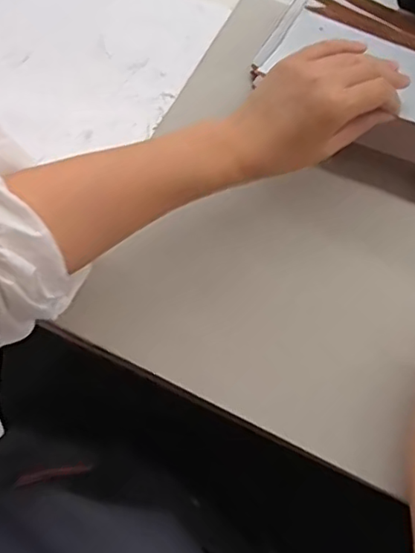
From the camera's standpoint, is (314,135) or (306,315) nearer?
(314,135)

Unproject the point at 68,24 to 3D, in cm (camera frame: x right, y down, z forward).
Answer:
(-13.5, -24.6, 55.3)

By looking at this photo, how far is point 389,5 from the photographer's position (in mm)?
517

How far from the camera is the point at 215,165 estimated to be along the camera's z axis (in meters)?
0.40

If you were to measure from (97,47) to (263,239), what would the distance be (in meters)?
0.25

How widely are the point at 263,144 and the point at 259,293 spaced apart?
0.16m

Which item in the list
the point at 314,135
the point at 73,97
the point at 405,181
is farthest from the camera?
the point at 73,97

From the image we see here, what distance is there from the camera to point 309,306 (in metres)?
0.50

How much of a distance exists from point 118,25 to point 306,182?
0.25 meters

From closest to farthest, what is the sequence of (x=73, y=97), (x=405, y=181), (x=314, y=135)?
(x=314, y=135) < (x=405, y=181) < (x=73, y=97)

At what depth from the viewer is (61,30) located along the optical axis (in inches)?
21.74

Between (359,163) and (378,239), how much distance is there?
0.07 m

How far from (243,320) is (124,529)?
0.18m

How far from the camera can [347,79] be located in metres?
0.38

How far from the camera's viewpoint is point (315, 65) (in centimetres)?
38.8

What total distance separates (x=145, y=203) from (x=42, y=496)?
0.20m

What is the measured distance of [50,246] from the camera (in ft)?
1.16

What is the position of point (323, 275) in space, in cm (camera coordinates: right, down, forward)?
(10.3, -0.1, 50.1)

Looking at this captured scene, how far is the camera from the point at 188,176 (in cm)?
40.0

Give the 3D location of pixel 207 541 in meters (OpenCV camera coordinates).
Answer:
(0.004, 0.202, 0.488)

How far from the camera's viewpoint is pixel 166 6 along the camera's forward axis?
1.823 feet

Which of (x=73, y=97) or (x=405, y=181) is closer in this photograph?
(x=405, y=181)
